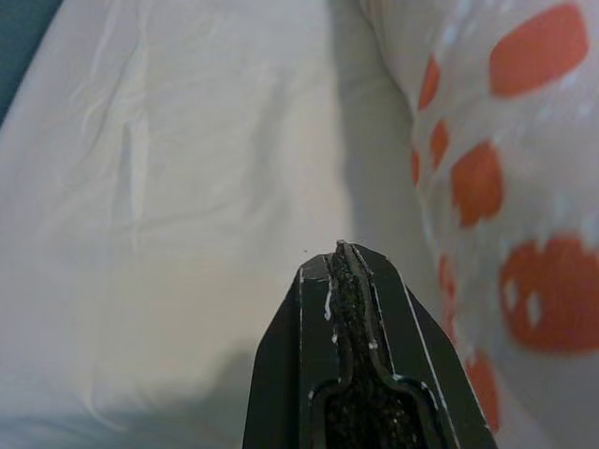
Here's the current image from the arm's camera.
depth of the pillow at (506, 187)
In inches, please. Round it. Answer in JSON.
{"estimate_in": 5}
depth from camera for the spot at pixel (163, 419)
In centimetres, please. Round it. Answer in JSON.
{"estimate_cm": 21}
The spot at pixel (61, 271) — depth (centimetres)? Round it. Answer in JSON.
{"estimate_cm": 26}
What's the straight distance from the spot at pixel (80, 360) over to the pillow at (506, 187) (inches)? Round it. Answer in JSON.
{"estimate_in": 10}
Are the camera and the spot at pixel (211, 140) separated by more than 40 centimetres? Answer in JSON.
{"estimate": false}
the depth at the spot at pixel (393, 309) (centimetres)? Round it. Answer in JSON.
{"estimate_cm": 7}
